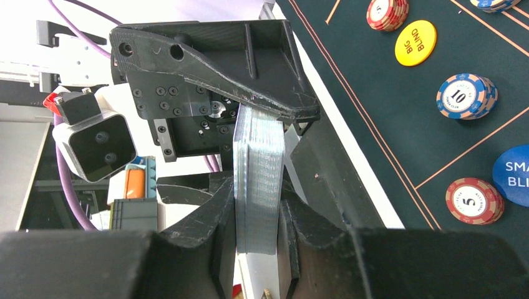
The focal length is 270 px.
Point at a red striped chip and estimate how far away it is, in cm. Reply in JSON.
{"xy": [471, 196], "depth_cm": 23.3}
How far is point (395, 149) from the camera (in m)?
0.325
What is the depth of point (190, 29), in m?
0.152
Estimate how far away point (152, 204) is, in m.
2.268
